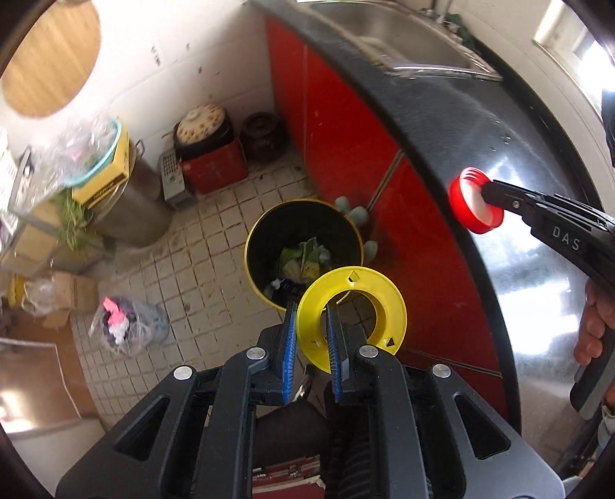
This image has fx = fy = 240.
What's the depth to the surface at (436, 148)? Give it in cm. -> 24.9 centimeters
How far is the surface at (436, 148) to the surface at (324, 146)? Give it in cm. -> 48.6 centimeters
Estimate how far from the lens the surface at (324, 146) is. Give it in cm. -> 68.3 centimeters
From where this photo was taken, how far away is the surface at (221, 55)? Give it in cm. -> 67.4 centimeters
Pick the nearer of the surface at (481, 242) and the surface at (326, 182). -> the surface at (481, 242)
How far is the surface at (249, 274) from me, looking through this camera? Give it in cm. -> 48.2 centimeters
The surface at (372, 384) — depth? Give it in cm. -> 6.4 centimeters
